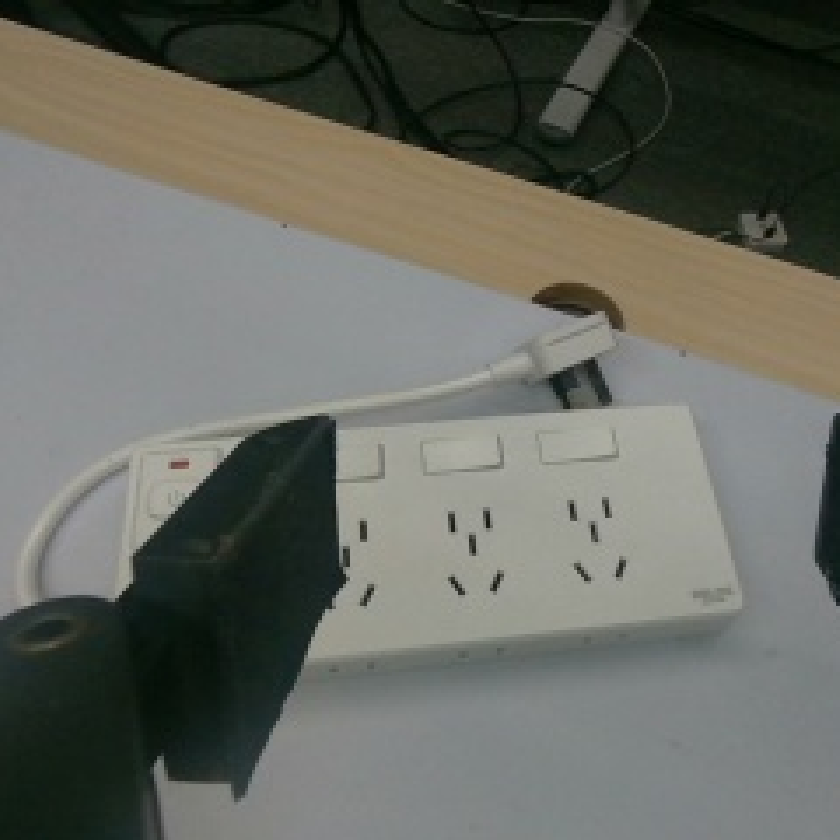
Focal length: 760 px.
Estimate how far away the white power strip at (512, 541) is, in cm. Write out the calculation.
Physical size ~ 8.8 cm
Endpoints: (499, 416), (525, 653)
Size in the image = sqrt((525 - 499)**2 + (653 - 416)**2) = 238 px
Depth = focal length * physical size / size in the image = 760 * 8.8 / 238 = 28.1 cm
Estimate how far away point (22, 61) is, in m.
0.44
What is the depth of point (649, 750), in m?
0.26
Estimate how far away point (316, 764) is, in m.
0.25
